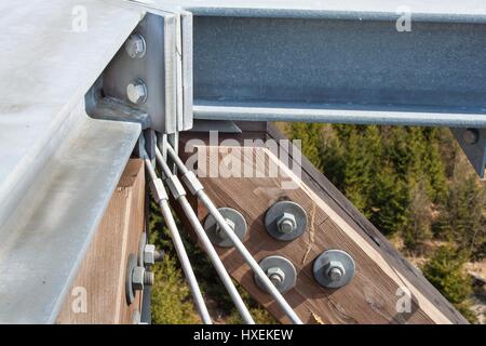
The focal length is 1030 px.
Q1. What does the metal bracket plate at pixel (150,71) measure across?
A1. Just about 0.10 meters.

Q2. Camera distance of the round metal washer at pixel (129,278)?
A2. 1.36 meters, roughly.

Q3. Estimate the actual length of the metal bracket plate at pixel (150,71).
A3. Best guess, 0.16 meters.

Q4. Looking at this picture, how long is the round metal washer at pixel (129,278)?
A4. Approximately 0.07 meters.

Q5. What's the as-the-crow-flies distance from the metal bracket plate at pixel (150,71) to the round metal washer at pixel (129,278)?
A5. The distance is about 0.30 meters.

